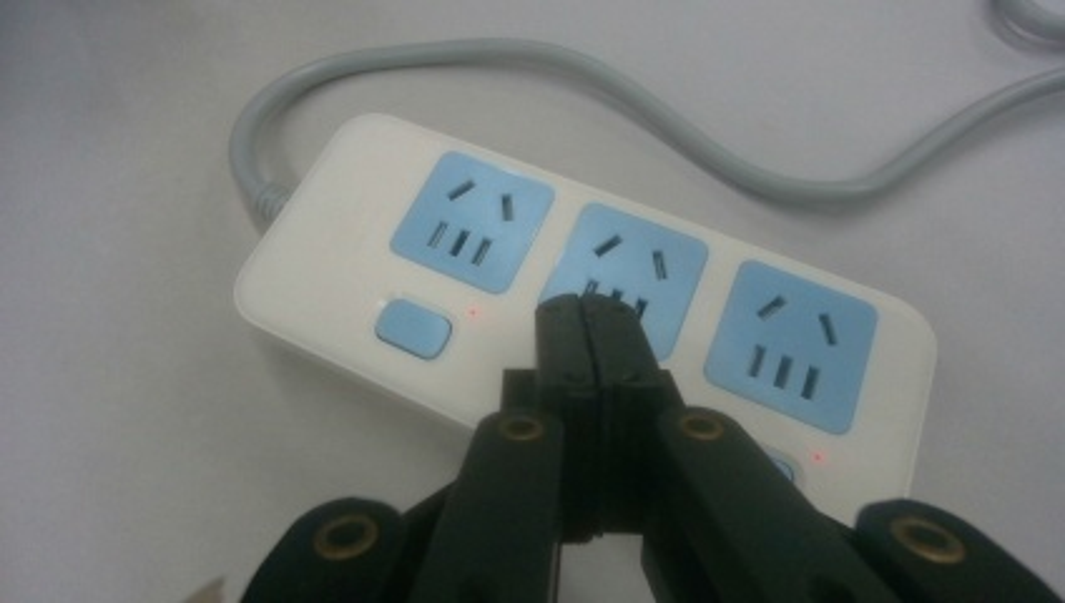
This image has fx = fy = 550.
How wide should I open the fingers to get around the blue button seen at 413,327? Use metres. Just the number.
0.011
